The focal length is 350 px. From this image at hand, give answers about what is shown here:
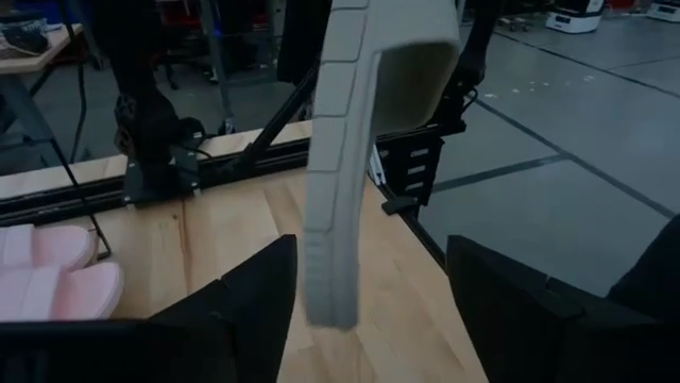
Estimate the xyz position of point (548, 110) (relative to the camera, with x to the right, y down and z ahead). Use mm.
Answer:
(1699, -695, 2809)

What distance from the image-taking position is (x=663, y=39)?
14.305 ft

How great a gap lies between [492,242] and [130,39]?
5.275 feet

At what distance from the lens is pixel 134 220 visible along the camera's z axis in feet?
1.85

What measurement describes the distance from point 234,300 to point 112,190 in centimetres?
67.3

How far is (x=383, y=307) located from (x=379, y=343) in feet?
0.15

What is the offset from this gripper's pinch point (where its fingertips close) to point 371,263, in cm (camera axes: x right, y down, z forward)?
(3.1, 7.9, 38.2)

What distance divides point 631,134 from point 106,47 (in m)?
3.18

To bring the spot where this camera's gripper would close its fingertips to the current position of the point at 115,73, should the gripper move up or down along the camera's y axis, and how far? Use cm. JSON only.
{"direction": "up", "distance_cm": 18.6}

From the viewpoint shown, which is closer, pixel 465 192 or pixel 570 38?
pixel 465 192

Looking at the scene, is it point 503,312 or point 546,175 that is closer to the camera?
point 503,312

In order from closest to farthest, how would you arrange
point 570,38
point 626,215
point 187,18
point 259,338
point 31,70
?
1. point 259,338
2. point 31,70
3. point 626,215
4. point 187,18
5. point 570,38

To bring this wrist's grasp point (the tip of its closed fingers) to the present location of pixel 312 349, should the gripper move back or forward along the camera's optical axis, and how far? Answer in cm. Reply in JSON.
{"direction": "forward", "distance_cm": 28.4}

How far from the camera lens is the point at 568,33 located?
466.8 centimetres

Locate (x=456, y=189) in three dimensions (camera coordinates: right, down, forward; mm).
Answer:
(650, -27, 1963)

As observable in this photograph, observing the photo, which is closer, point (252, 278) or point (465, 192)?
point (252, 278)

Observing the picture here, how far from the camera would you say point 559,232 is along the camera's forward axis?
1.69 metres

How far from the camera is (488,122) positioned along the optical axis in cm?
265.5

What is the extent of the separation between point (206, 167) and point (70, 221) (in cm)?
23.1

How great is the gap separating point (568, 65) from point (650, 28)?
244.1 centimetres

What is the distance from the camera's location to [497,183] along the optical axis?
2020 mm

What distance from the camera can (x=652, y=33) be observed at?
460.9cm

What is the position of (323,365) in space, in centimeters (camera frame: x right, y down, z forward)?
(-2.1, 18.9, 37.9)

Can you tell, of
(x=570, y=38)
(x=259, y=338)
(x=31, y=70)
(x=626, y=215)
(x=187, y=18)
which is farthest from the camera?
(x=570, y=38)

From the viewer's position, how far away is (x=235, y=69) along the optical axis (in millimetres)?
2765

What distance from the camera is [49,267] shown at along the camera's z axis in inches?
14.55

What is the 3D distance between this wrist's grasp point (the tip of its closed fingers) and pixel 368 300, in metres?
0.35
